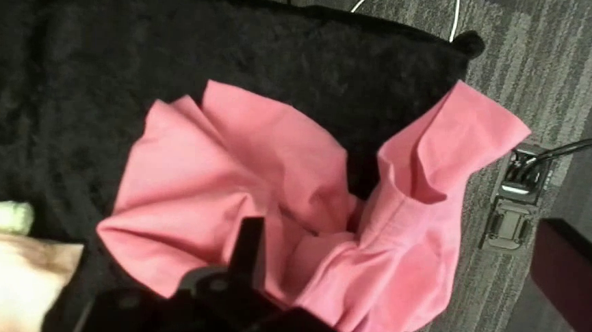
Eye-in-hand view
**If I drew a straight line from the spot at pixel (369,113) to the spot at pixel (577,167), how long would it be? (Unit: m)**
about 1.388 meters

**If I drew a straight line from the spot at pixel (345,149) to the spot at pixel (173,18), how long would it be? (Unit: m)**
about 0.118 meters

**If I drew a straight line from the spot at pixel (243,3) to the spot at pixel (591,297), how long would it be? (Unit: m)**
about 0.211 meters

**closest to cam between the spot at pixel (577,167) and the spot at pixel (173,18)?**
the spot at pixel (173,18)

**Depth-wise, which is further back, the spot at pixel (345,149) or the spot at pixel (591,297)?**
the spot at pixel (345,149)

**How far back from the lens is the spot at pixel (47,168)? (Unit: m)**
about 0.262 meters

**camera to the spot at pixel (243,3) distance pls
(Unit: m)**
about 0.266 meters

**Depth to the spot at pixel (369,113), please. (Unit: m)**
about 0.293 meters

